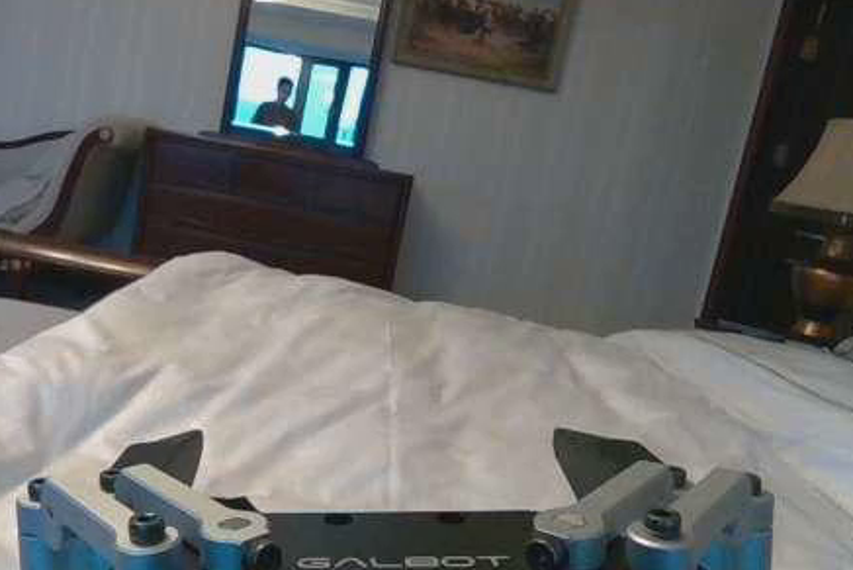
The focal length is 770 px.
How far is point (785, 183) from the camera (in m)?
3.456
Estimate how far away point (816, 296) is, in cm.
247.5
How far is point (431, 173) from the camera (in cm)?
375.8
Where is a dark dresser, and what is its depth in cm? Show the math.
Position in the image: (288, 208)
Endpoints: (140, 191), (402, 225)
Size in pixels = sqrt((402 - 140)^2 + (225 - 191)^2) = 264 px
Actual size: about 113.9 cm
Depth = focal length * actual size / size in pixels = 770 * 113.9 / 264 = 332.2 cm
